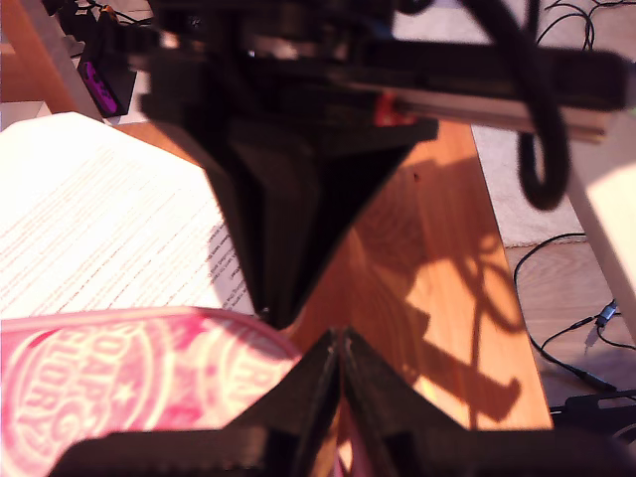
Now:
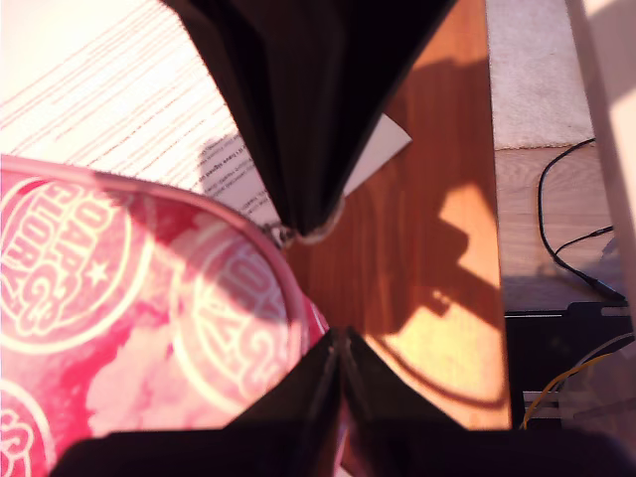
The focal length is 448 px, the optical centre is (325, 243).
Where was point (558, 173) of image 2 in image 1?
[530, 270]
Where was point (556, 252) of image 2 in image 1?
[541, 347]
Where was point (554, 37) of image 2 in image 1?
[503, 151]
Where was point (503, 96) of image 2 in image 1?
hidden
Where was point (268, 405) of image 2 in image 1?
on the gripper
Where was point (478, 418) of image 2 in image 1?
out of view
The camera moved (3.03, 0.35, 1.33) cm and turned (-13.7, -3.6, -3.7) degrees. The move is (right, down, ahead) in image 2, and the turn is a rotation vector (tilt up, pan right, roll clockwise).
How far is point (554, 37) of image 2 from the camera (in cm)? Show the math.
Match in image 1: (503, 151)
Lens distortion: small
Without the rotation = (503, 151) rotated by (13.7, 3.6, 3.7) degrees = (563, 41)
Disparity in x = 563 - 554 = 9 px, too small to triangulate
Depth: about 112.1 cm
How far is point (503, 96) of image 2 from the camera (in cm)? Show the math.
Match in image 1: hidden, so can't triangulate
Depth: about 108.8 cm
